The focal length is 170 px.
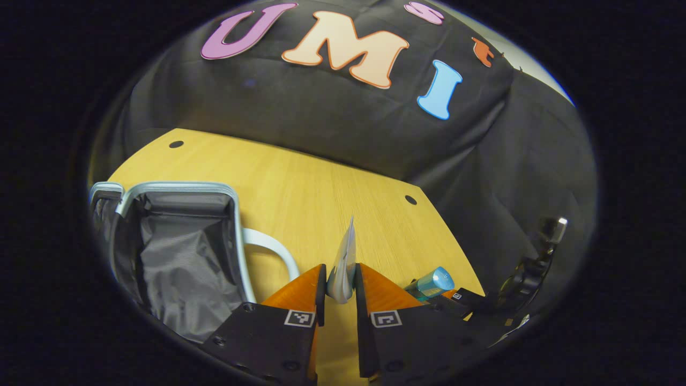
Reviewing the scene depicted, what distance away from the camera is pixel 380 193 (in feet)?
1.814

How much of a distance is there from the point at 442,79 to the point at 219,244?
77.5 cm

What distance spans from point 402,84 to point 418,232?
52.1 centimetres

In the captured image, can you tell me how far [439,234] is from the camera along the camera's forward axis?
1.604ft

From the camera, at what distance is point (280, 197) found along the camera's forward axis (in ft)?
1.198

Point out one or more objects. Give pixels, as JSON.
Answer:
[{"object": "open suitcase", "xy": [177, 252]}]

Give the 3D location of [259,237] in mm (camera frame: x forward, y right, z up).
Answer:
(210, -116, -66)

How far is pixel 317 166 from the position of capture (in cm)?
54.2

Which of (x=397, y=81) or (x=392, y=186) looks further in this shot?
(x=392, y=186)

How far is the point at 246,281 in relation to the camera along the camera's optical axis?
141mm

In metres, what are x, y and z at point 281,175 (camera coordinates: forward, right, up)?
(0.432, -0.165, 0.060)

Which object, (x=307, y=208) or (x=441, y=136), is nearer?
(x=307, y=208)

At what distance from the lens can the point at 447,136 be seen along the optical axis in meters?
0.565

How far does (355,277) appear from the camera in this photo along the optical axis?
0.120 m

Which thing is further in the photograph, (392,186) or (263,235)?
(392,186)

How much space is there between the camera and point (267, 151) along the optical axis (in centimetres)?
50.6

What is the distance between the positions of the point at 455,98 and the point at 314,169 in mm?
602

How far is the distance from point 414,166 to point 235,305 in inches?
29.08
